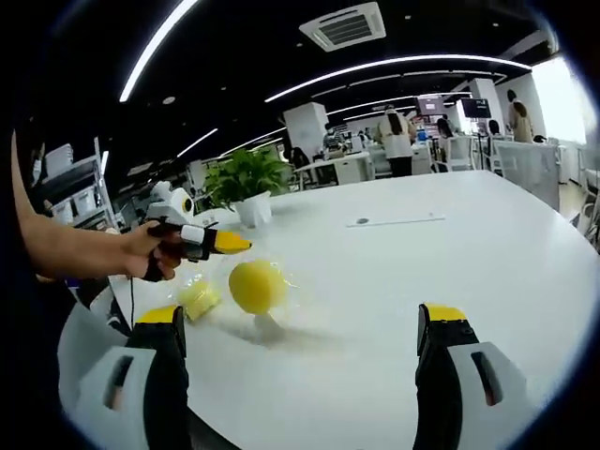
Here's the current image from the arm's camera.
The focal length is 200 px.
(1) Estimate the real-world distance between the tabletop at (394, 272) and the round yellow block at (258, 286). Report lengths in cm.
Solution: 24 cm
(2) How far from the spot at (224, 365) is the spot at (399, 156) in cm?
Solution: 271 cm
(3) Give the 3D distance separating the spot at (164, 288) and the spot at (369, 109). Report lengths in cm.
Solution: 651 cm
